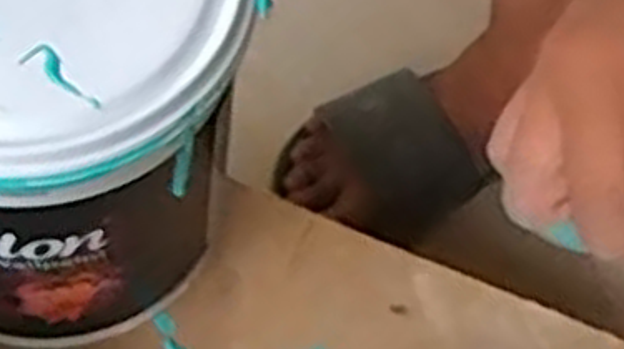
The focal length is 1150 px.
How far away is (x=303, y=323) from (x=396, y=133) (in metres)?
0.248

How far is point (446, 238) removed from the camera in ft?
2.679

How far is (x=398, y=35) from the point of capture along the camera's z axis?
0.938 metres

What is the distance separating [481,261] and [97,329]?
344mm

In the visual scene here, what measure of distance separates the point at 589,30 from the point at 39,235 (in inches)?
9.23

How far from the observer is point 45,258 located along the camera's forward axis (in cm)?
46.0

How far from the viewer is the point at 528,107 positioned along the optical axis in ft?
1.118

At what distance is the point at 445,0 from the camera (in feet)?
3.091

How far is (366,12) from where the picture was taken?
93.8 cm

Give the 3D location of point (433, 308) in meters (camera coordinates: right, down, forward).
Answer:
(0.059, 0.066, 0.584)

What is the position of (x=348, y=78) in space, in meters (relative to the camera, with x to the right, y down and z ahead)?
(0.029, -0.077, 0.927)

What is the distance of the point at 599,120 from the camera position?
0.307 metres

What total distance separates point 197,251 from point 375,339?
96 mm

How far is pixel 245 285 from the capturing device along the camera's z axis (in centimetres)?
56.9

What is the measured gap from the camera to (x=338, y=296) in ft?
1.895

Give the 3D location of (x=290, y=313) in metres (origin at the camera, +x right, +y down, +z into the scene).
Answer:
(-0.011, 0.067, 0.569)

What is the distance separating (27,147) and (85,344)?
0.603ft
